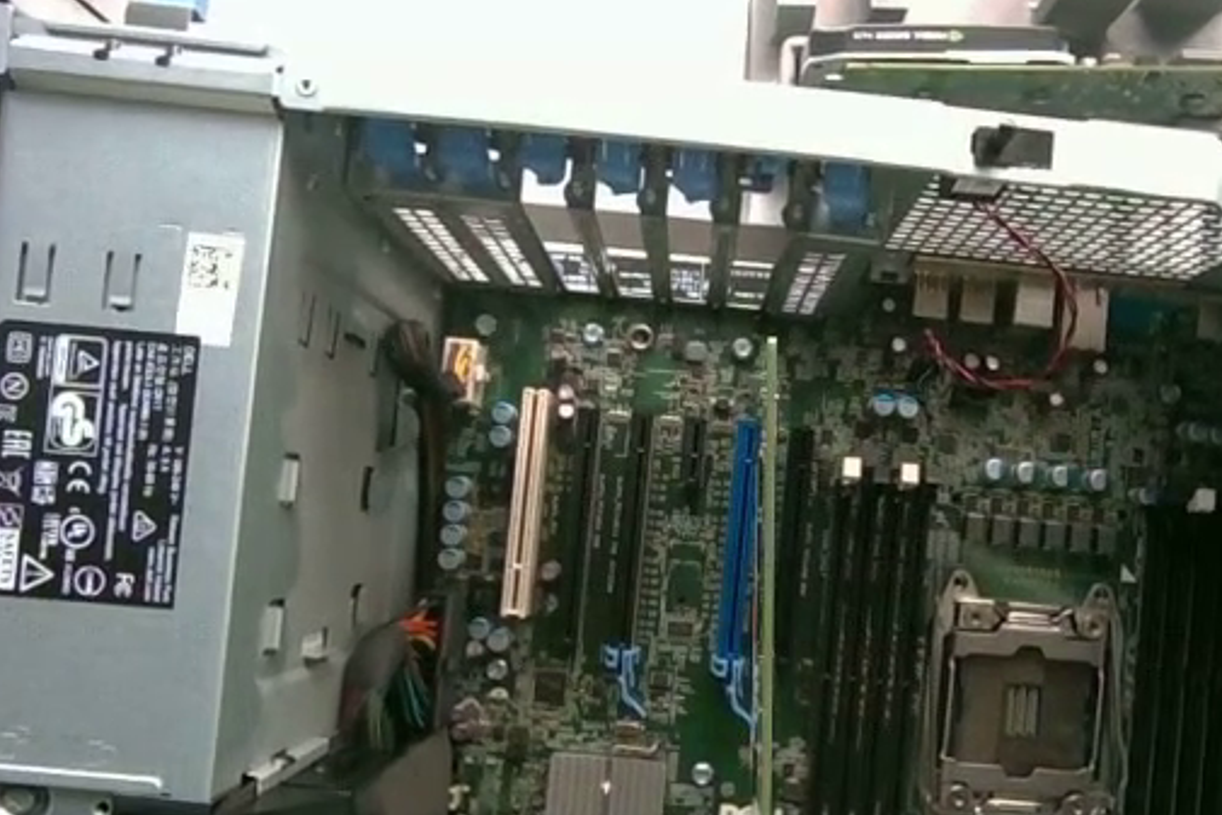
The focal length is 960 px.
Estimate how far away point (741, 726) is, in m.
0.369
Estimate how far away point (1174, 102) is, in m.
0.340
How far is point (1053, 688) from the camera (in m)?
0.369
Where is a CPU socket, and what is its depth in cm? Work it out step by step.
Position in the image: (1017, 692)
Opposite edges: (924, 702), (1103, 713)
Apparent span = √((1103 − 924)² + (713 − 702)²) = 179 px
Physical span ≈ 7.1 cm
Distance = focal length × physical span / apparent span = 960 × 7.1 / 179 = 38.1 cm
